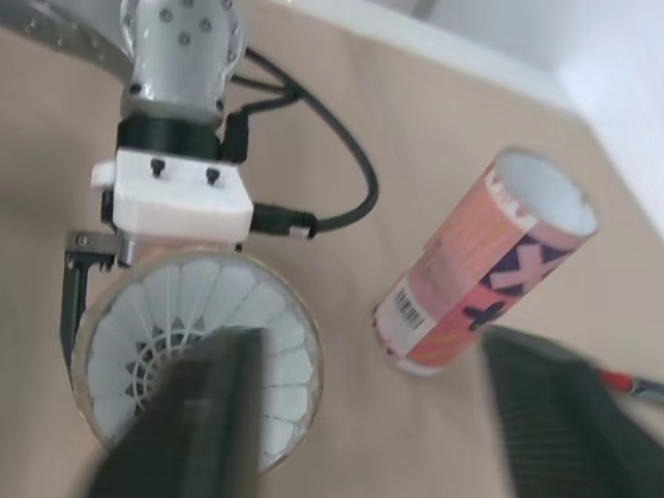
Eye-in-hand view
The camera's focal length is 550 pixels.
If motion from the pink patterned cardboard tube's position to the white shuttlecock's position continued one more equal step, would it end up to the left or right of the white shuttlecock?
Left
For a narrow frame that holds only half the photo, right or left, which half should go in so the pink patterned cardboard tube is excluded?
Left
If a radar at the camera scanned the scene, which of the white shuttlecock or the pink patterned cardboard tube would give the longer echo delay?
The pink patterned cardboard tube
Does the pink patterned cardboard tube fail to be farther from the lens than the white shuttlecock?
No
